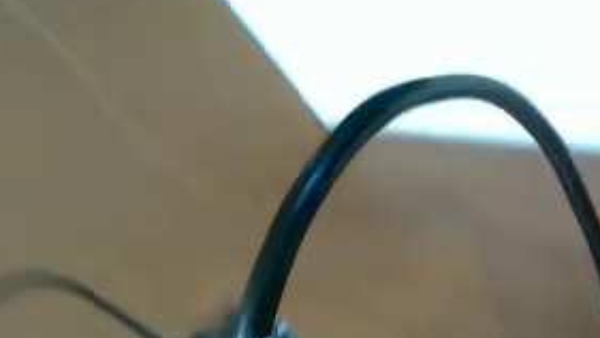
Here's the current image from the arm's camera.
What is the range offset of the point at (257,80) behind the point at (417,315)?
a) 206 mm
b) 300 mm
-> b) 300 mm
Is the point at (174,142) or the point at (385,264) the nearer one?
a) the point at (385,264)
b) the point at (174,142)
-> a) the point at (385,264)
Estimate the distance between the camera and the point at (248,262).
a) 2025 mm
b) 952 mm
-> b) 952 mm
What is the depth value of the point at (77,174)?
a) 184 mm
b) 867 mm
c) 85 mm
d) 400 mm
-> b) 867 mm
Along the viewing direction, how far away is the point at (56,161)?
a) 849 mm
b) 1245 mm
-> a) 849 mm
how far between the point at (77,174) and the point at (174,142)
a) 142 mm
b) 235 mm
-> a) 142 mm
